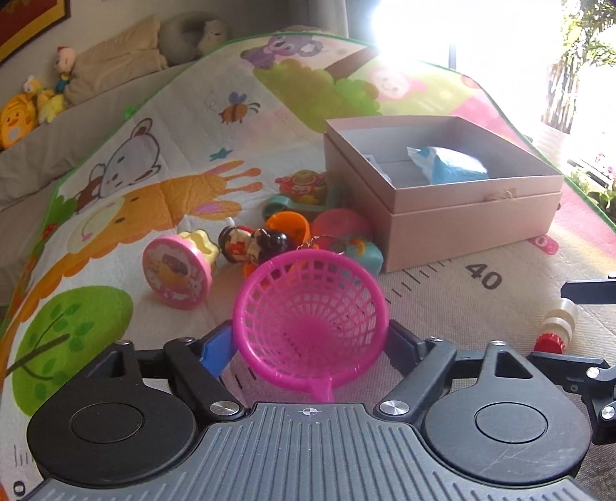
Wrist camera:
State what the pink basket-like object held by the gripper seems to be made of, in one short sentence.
It seems to be made of plastic.
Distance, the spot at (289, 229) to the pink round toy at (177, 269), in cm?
8.2cm.
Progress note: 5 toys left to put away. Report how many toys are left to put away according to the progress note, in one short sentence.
There are 5 toys left to put away.
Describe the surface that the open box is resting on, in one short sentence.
It is resting on a colourful mat printed with cartoon animals.
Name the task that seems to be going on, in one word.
Tidying
